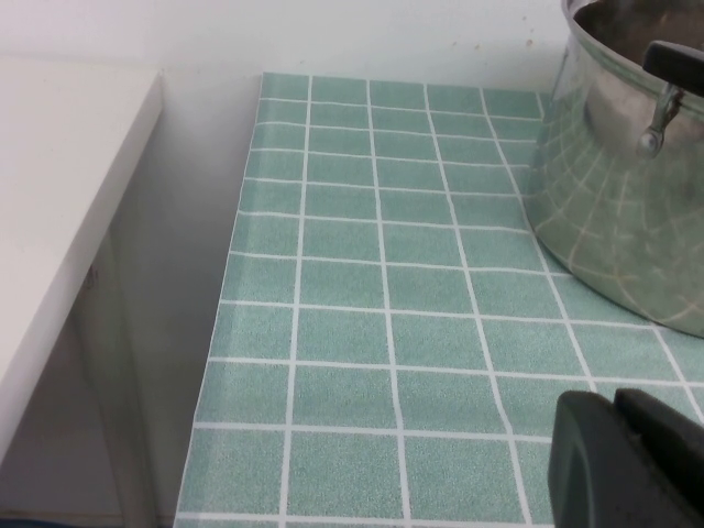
**Question:** Tell me the distance from the viewpoint to the white cabinet at (55,198). (in centimetres) Round it. Use a full sentence.
**Answer:** The white cabinet at (55,198) appears at a camera distance of 42 centimetres.

**Question:** Camera-to-pixel (613,339) range, in centimetres? Round it. Use a full sentence.
**Answer:** The picture puts pixel (613,339) at a depth of 36 centimetres.

**Question:** What depth would a depth sensor at the camera report for pixel (196,281), in centimetres? Round it. Use a full sentence.
**Answer:** Pixel (196,281) lies at roughly 72 centimetres from the camera.

